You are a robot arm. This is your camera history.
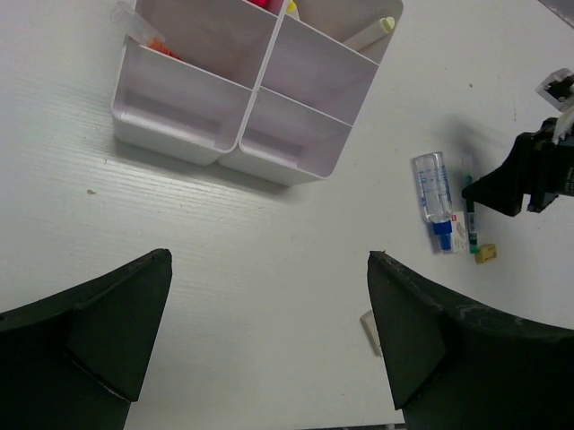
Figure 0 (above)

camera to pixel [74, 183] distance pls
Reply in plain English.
Around 29.5 cm.
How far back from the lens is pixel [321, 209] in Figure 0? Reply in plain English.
It's about 39.9 cm away.
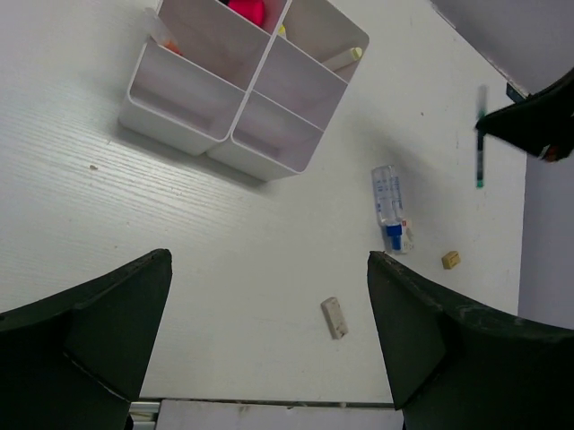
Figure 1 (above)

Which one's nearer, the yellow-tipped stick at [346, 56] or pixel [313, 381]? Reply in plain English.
The yellow-tipped stick at [346, 56] is closer.
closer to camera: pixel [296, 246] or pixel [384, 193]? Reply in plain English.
Pixel [296, 246] is nearer.
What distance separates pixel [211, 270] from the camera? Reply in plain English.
I'd estimate 39.4 cm.
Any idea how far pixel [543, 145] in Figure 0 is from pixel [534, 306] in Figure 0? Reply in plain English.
Just about 31.6 cm.
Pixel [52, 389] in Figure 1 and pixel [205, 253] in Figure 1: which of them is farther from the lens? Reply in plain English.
Pixel [205, 253] in Figure 1 is further away.
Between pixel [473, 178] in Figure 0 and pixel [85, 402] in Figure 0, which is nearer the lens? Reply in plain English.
Pixel [85, 402] in Figure 0 is nearer.
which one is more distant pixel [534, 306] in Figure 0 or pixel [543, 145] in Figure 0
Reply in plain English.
Pixel [534, 306] in Figure 0 is more distant.
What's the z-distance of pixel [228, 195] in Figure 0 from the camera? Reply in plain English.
35.3 cm from the camera.
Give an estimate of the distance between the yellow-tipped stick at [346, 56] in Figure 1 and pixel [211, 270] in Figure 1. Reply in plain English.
roughly 27.2 cm
